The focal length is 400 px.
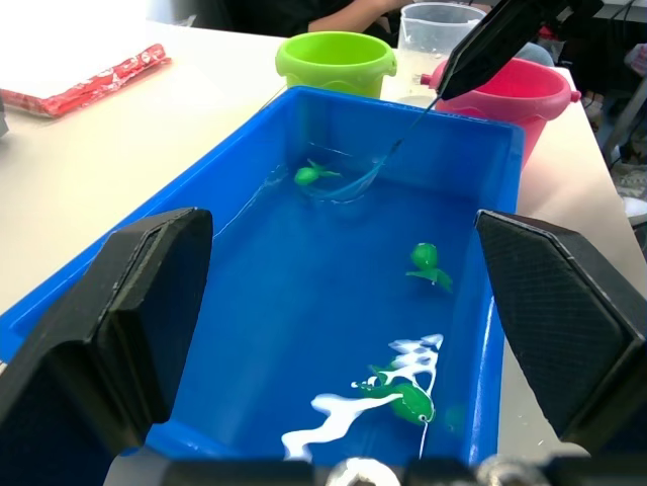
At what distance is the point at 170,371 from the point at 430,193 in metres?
0.29

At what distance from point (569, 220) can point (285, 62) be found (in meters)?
0.29

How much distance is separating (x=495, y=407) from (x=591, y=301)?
92 millimetres

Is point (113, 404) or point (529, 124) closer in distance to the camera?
point (113, 404)

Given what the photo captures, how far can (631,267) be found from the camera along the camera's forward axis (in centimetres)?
29.9

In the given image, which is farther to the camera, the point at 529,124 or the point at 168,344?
the point at 529,124

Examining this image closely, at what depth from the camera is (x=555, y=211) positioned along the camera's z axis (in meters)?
0.35

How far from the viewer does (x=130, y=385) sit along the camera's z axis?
62 mm

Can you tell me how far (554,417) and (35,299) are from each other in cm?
19.2

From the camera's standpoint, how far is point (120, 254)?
0.215 ft

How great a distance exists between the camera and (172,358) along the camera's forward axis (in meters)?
0.07

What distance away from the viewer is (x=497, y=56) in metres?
0.27

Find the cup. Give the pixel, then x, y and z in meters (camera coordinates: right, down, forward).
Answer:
[433, 30], at (0.117, -0.219, 0.415)

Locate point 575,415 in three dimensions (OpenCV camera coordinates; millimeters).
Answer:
(42, 29, 64)

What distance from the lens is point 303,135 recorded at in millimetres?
351

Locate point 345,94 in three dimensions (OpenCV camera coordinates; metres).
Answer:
(0.019, -0.120, 0.329)

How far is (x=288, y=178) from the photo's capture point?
1.140 feet

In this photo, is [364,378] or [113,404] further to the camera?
[364,378]
